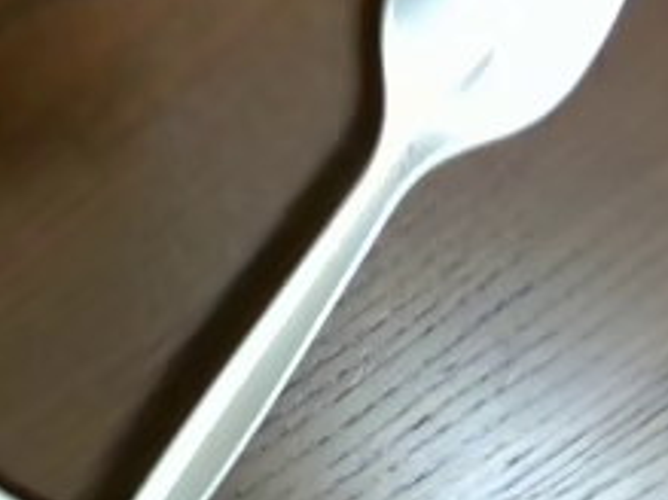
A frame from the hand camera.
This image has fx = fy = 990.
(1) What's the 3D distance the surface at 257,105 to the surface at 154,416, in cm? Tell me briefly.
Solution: 5.8 centimeters or so.
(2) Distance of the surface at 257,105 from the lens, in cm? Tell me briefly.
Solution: Maybe 16.9 centimeters.
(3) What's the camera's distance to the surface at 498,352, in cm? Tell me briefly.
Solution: Maybe 18.8 centimeters.
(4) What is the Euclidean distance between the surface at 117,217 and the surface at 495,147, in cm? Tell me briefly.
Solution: Roughly 6.6 centimeters in a straight line.
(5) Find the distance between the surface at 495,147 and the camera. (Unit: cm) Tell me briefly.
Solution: 18.0 centimeters or so.
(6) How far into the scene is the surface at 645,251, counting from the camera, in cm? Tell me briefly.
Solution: 19.0 centimeters.
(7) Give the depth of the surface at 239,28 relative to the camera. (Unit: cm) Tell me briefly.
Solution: Maybe 16.6 centimeters.
